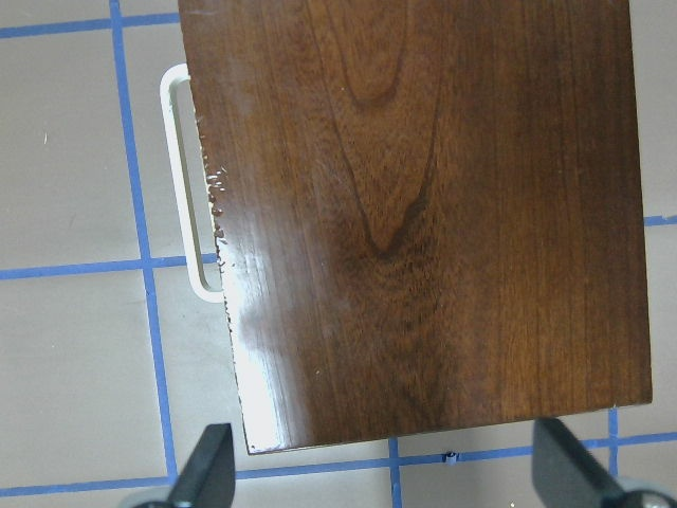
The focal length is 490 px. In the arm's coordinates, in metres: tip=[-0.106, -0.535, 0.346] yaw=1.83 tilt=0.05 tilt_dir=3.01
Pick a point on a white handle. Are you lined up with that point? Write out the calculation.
White handle: pixel (175, 76)
Going straight down, the gripper lands at: (358, 332)
Gap right in the picture ≈ -0.122 m
Gap up in the picture ≈ 0.173 m
Picture right, in the arm's axes = (cos(yaw), sin(yaw)) = (cos(1.83), sin(1.83)) = (-0.256, 0.967)
Picture up, in the arm's axes = (-sin(yaw), cos(yaw)) = (-0.967, -0.256)
Move = gap right × picture right + gap up × picture up = -0.122 × (-0.256, 0.967) + 0.173 × (-0.967, -0.256) = (-0.136, -0.162) m
New position = tip + move = (-0.106, -0.535) + (-0.136, -0.162) = (-0.242, -0.697) m
Length of the move = √((-0.136)² + (-0.162)²) = 0.212 m
Lined up (within 0.02 m)? 0.212 ≥ 0.02, so no
